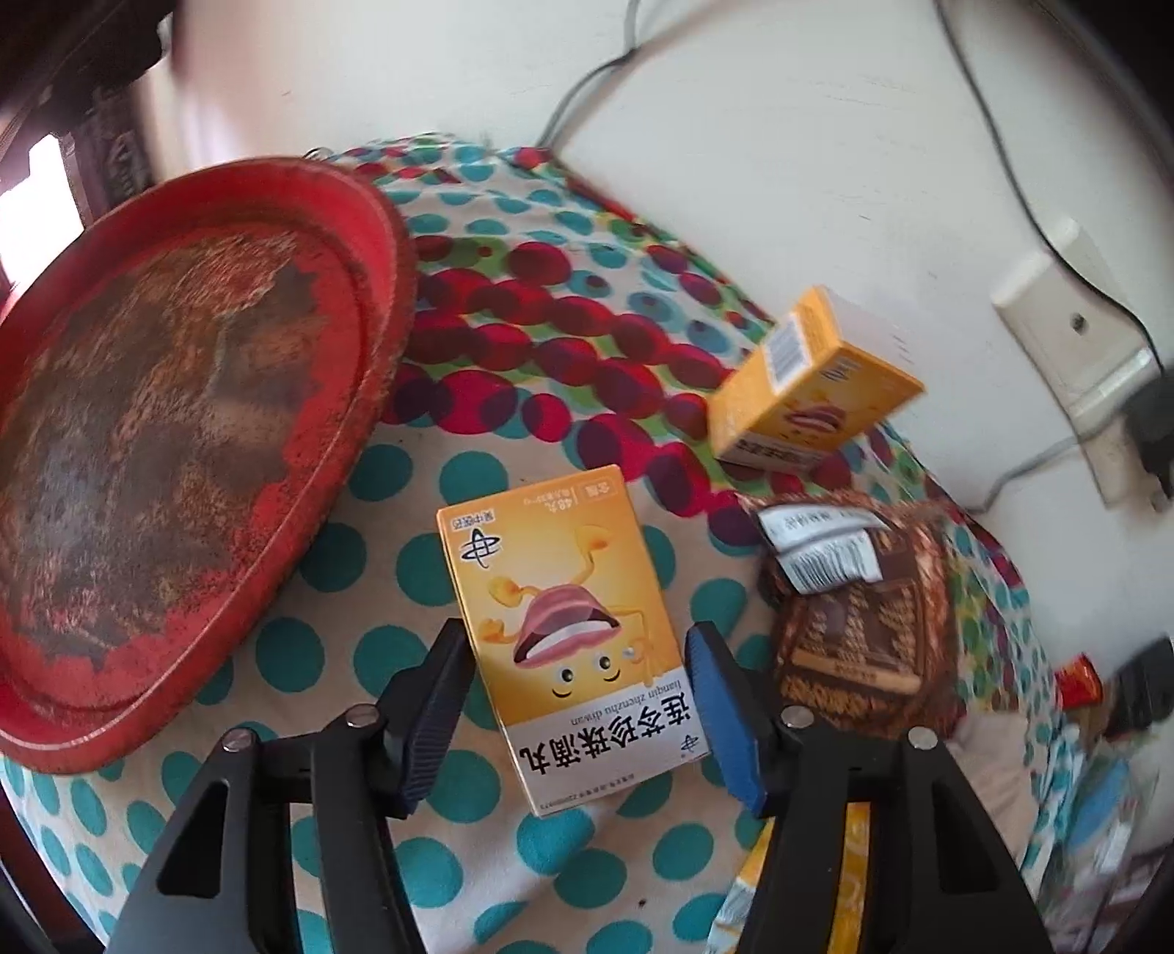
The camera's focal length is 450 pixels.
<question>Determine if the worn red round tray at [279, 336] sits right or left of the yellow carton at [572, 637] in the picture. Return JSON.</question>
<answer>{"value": "left"}</answer>
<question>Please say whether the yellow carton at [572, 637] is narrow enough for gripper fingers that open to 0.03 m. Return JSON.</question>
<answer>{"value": false}</answer>
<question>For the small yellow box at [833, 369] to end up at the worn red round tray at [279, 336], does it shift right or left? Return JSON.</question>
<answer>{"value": "left"}</answer>
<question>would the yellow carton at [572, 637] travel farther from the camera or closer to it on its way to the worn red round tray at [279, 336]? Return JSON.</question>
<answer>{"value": "farther"}</answer>
